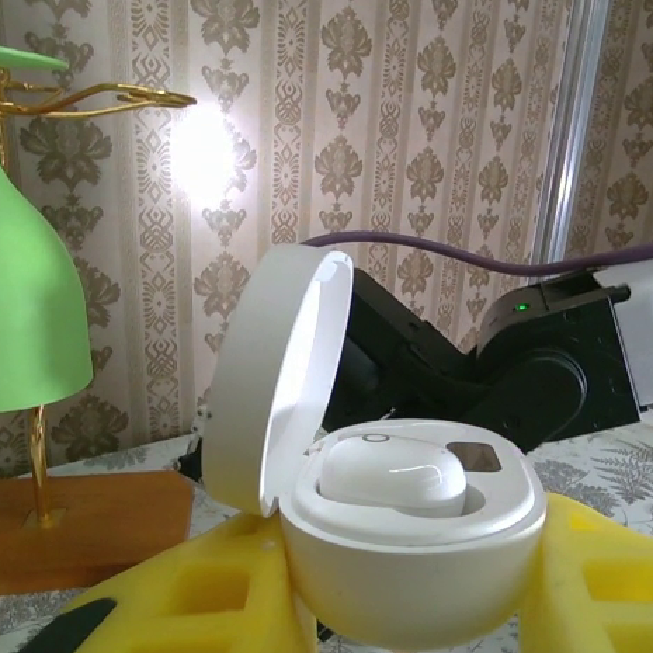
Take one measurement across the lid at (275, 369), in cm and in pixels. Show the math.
Real span: about 3.6 cm
Edges: (241, 509), (306, 247)
Apparent span = sqrt((306 - 241)^2 + (509 - 247)^2) = 270 px
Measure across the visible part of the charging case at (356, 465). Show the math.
Real span: about 5.2 cm
Edges: (230, 322), (497, 624)
Apparent span = sqrt((497 - 230)^2 + (624 - 322)^2) = 403 px
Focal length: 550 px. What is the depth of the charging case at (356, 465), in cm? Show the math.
Depth = focal length * real span / apparent span = 550 * 5.2 / 403 = 7.1 cm
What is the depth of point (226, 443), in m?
0.065
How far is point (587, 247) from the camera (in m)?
0.911
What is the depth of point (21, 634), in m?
0.343
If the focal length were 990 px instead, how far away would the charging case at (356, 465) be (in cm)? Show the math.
Depth = focal length * real span / apparent span = 990 * 5.2 / 403 = 12.8 cm
